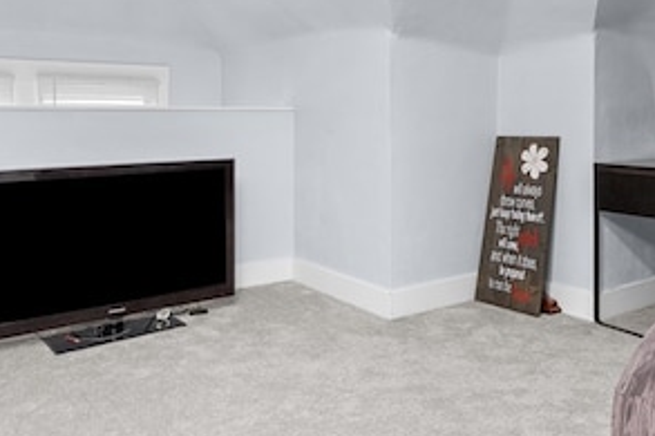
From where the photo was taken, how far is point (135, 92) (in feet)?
16.8

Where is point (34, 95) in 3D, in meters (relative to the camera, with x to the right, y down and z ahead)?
(-1.97, -0.85, 4.74)

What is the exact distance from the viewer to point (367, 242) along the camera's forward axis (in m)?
3.91

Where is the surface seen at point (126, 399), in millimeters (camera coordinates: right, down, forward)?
(-752, 674, 2760)

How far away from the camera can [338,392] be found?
276 centimetres

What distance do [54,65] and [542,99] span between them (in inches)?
129

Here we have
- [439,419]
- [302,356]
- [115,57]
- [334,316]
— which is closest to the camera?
[439,419]

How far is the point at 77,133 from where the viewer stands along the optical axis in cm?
381

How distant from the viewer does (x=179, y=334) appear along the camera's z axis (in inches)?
138

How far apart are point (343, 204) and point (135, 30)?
2140 millimetres

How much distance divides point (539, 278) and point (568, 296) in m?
0.23

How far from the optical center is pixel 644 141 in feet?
12.4

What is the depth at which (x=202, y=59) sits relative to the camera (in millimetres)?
5251

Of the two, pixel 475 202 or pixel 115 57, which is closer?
pixel 475 202

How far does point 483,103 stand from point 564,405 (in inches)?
79.1

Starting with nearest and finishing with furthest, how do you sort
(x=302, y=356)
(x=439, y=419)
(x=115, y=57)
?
(x=439, y=419), (x=302, y=356), (x=115, y=57)

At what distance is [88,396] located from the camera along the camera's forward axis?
2798mm

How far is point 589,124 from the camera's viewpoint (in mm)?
3556

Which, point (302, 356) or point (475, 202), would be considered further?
point (475, 202)

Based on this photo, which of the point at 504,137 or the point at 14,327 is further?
the point at 504,137

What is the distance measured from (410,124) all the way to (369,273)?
88cm

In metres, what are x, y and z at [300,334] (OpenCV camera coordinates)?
(-0.12, 0.56, 3.48)

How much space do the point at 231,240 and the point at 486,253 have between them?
4.86 feet
